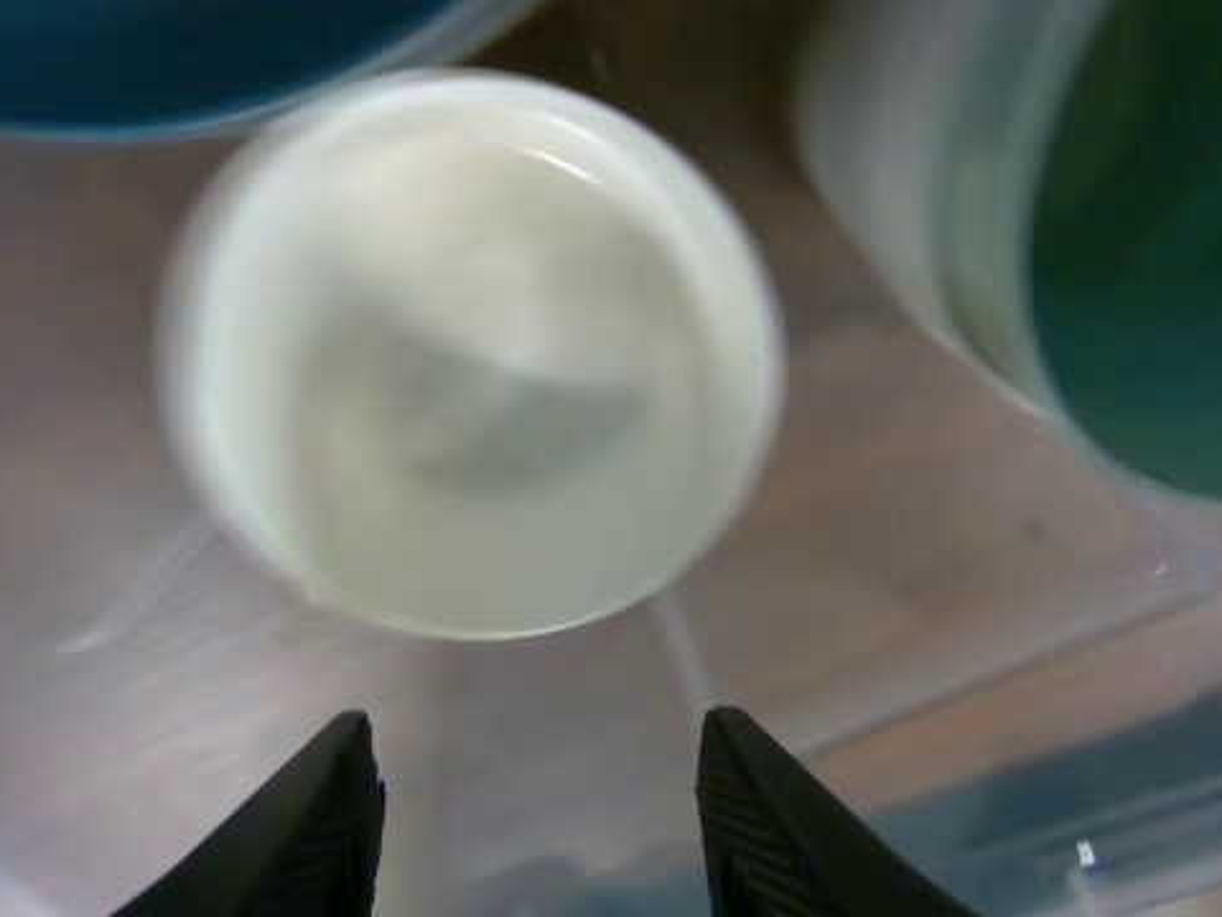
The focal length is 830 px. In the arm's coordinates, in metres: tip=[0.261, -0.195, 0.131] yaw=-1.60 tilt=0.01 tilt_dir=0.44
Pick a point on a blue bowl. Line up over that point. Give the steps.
Blue bowl: at (62, 67)
Spot straight below the gripper: (548, 359)
Error right in the image ≈ -0.080 m
Error up in the image ≈ 0.072 m
Image right, in the arm's axes = (cos(yaw), sin(yaw)) = (cos(-1.60), sin(-1.60)) = (-0.029, -1.000)
Image up, in the arm's axes = (-sin(yaw), cos(yaw)) = (1.000, -0.029)
Move = error right × image right + error up × image up = -0.080 × (-0.029, -1.000) + 0.072 × (1.000, -0.029) = (0.074, 0.078) m
Target = tip + move = (0.261, -0.195) + (0.074, 0.078) = (0.335, -0.117) m
Distance to move = √(0.074² + 0.078²) = 0.108 m
Lined up before moving (within 0.02 m)? 0.108 ≥ 0.02, so no
